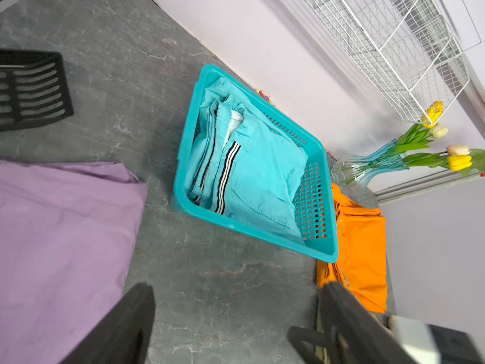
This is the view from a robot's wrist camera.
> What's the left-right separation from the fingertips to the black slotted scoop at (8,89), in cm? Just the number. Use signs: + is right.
-28.9
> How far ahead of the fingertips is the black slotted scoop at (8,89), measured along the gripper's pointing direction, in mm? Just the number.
255
